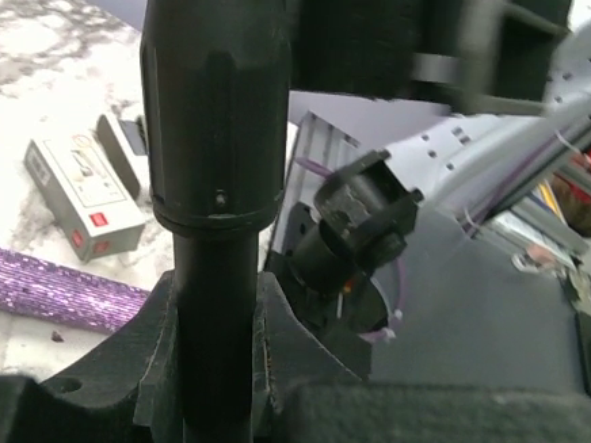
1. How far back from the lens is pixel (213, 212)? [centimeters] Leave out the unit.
9.0
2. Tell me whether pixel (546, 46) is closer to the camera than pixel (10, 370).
yes
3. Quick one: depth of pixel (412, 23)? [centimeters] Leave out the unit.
17.1
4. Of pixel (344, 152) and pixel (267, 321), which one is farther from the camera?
pixel (344, 152)
